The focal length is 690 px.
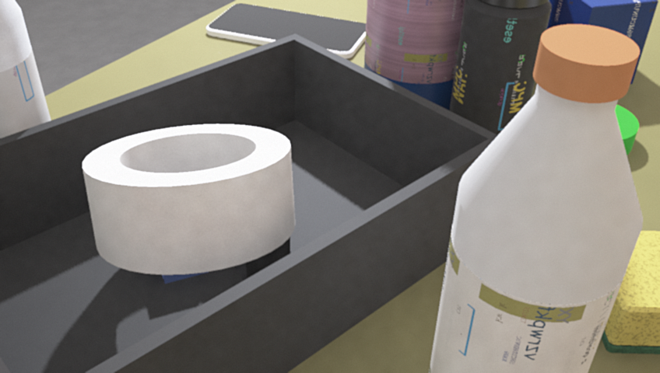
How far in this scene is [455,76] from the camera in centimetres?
53.0

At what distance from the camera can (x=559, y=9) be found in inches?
24.30

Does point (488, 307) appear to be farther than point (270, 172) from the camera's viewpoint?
No

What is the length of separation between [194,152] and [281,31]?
1.000ft

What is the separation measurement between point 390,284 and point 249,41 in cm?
37.1

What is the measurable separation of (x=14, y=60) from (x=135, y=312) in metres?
0.162

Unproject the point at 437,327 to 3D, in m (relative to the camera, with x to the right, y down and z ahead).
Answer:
(0.047, 0.062, 0.299)

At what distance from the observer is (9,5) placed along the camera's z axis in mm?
391

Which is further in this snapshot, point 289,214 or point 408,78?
point 408,78

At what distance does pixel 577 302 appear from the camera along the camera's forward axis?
0.241 metres

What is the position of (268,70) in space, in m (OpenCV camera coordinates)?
(-0.047, -0.089, 0.523)

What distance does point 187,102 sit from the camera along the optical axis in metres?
0.483

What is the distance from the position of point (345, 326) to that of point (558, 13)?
1.268 feet

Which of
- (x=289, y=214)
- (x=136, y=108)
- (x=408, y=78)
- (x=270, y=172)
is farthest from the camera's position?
(x=408, y=78)

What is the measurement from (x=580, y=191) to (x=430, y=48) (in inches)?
12.67

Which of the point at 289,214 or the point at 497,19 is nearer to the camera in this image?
the point at 289,214

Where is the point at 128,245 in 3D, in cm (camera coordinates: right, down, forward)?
(-10.3, 3.0, 35.0)

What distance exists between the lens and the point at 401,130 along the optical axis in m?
0.474

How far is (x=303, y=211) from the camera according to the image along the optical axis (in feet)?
1.550

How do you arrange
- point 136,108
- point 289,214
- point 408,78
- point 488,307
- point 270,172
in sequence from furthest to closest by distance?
point 408,78 → point 136,108 → point 289,214 → point 270,172 → point 488,307

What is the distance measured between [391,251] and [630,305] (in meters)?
0.129

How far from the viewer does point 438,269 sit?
433mm

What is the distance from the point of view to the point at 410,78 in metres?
0.543
